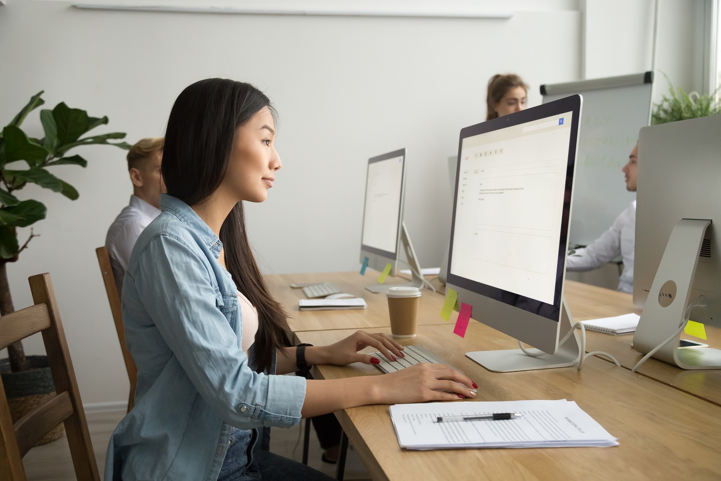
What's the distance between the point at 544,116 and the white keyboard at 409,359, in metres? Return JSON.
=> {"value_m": 0.53}
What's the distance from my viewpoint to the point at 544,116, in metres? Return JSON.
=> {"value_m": 1.40}
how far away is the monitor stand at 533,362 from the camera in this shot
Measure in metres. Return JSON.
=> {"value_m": 1.50}
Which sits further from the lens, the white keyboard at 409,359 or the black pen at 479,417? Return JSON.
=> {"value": "white keyboard"}
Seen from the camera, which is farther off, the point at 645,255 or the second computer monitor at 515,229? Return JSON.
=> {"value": "point at 645,255"}
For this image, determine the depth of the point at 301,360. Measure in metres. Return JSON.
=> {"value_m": 1.62}
